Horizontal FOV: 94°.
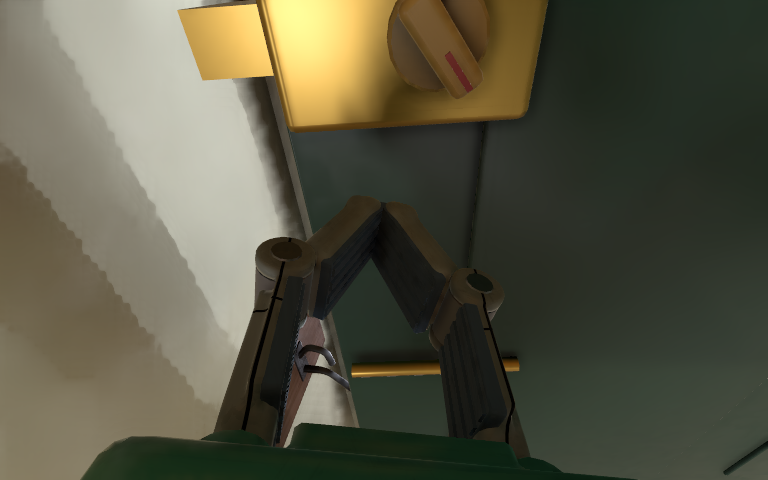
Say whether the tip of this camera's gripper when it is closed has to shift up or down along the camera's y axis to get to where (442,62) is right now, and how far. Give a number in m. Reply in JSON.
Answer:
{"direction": "up", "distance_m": 0.054}

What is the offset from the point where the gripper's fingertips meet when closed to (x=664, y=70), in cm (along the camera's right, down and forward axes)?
(12.6, -7.4, 3.1)

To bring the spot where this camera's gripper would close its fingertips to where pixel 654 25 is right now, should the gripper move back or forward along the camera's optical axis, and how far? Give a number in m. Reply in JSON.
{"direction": "forward", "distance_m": 0.020}

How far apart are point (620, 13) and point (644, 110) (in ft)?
0.156

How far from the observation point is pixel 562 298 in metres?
0.252

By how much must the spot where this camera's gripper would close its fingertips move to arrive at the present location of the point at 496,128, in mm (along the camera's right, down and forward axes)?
(57, -54, 47)

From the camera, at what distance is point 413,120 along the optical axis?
0.483 ft

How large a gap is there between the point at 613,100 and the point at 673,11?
3.6cm

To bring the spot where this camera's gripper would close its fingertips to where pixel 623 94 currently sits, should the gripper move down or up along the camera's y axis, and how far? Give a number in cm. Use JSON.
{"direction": "up", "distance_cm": 6.6}

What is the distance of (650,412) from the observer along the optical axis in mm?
359

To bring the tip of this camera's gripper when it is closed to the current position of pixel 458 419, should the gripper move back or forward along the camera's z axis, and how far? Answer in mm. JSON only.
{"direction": "back", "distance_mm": 48}

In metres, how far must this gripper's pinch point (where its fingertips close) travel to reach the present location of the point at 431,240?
0.023

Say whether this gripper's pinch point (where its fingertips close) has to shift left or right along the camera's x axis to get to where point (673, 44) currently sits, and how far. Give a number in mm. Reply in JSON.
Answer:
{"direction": "right", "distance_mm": 125}

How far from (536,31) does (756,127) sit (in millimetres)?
136

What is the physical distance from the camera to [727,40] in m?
0.150

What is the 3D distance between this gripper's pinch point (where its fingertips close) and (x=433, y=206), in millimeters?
90

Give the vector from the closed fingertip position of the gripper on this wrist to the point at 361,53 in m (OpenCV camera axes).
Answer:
(-0.006, -0.068, 0.004)

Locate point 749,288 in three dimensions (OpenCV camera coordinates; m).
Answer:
(0.251, 0.033, 0.246)

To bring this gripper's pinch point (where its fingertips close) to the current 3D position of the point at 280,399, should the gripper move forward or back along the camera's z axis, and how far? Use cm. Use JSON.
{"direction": "back", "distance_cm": 6.3}

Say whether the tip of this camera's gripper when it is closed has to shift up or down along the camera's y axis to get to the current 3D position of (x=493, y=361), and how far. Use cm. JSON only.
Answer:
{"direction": "down", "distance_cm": 2.7}
